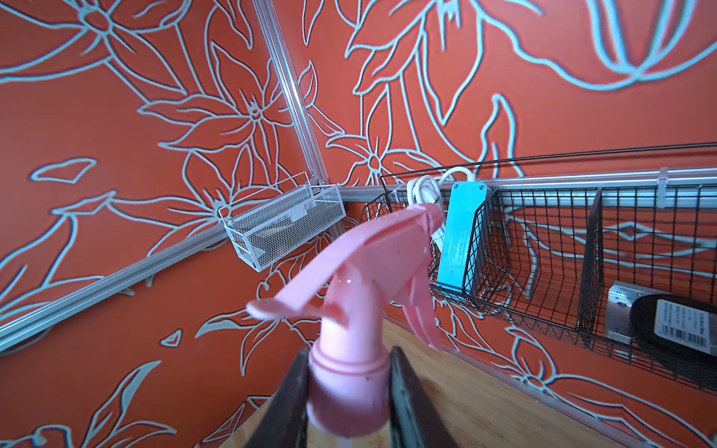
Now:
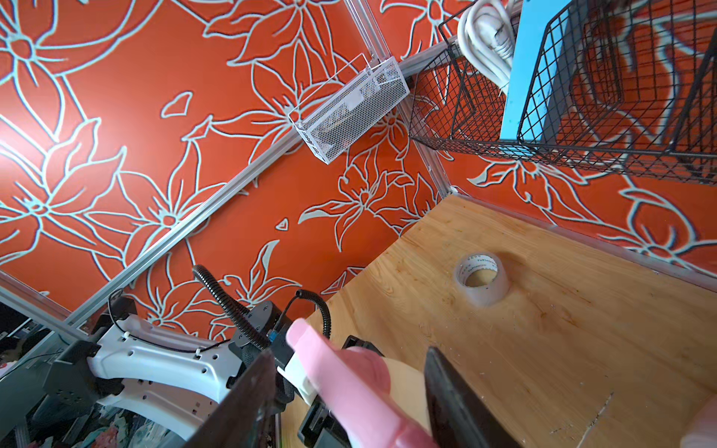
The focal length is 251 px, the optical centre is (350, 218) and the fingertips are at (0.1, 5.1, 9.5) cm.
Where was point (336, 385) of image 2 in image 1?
out of view
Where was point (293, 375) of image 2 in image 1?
out of view
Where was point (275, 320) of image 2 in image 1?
out of view
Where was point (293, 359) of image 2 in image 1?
out of view
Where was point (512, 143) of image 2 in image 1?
[456, 293]
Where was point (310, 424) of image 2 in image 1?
out of view
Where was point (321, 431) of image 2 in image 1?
out of view
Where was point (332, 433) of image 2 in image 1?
out of view
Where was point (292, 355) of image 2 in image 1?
out of view
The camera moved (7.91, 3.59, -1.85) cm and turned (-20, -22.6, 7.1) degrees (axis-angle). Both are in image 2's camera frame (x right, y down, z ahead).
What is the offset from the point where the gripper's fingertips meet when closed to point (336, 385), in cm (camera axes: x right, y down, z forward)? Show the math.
Match in image 1: out of view, so can't triangulate
Estimated depth ≈ 10.0 cm
Right of the camera ≈ -0.6 cm
Down from the camera ≈ 6.2 cm
From the fingertips = (right, down, depth) - fingertips = (-0.6, 6.2, 10.0) - (0.1, 5.1, 9.5) = (-0.7, 1.1, 0.5) cm
Between the fingers? maybe
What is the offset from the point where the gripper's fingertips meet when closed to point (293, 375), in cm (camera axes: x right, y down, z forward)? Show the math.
Match in image 1: out of view, so can't triangulate
Estimated depth ≈ 20.1 cm
Right of the camera ≈ -4.6 cm
Down from the camera ≈ 11.7 cm
From the fingertips = (right, down, depth) - fingertips = (-4.6, 11.7, 20.1) - (0.1, 5.1, 9.5) = (-4.7, 6.6, 10.6) cm
Between the fingers? no
